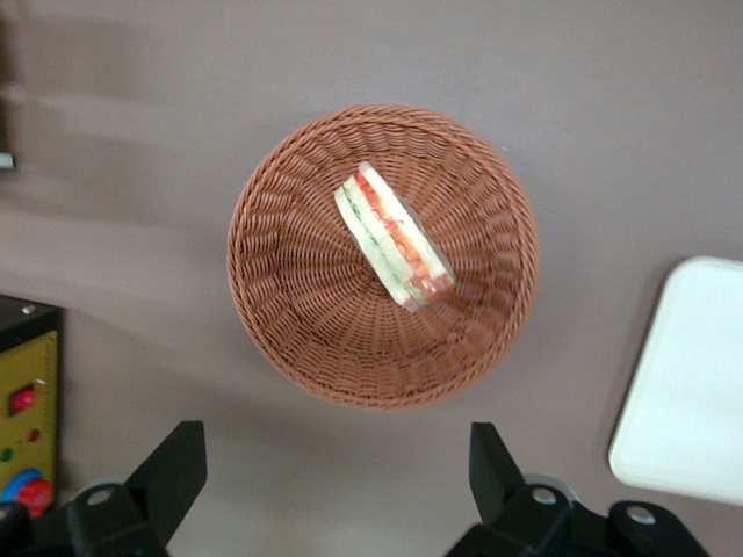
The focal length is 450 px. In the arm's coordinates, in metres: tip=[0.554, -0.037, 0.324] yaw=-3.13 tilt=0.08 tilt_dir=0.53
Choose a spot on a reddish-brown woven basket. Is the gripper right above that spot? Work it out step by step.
Reddish-brown woven basket: at (316, 308)
Where the gripper would land: (381, 271)
Offset right in the picture ~ -0.070 m
Offset up in the picture ~ -0.038 m
Picture right, in the arm's axes = (cos(yaw), sin(yaw)) = (cos(-3.13), sin(-3.13)) = (-1.000, -0.012)
Picture up, in the arm's axes = (-sin(yaw), cos(yaw)) = (0.012, -1.000)
Move = offset right * picture right + offset up * picture up = -0.070 * (-1.000, -0.012) + (-0.038) * (0.012, -1.000) = (0.070, 0.039) m
Goal = tip + move = (0.554, -0.037) + (0.070, 0.039) = (0.624, 0.002) m
Distance to move = sqrt(0.070**2 + 0.039**2) = 0.080 m
Lined up (within 0.02 m)? 0.080 >= 0.02, so no
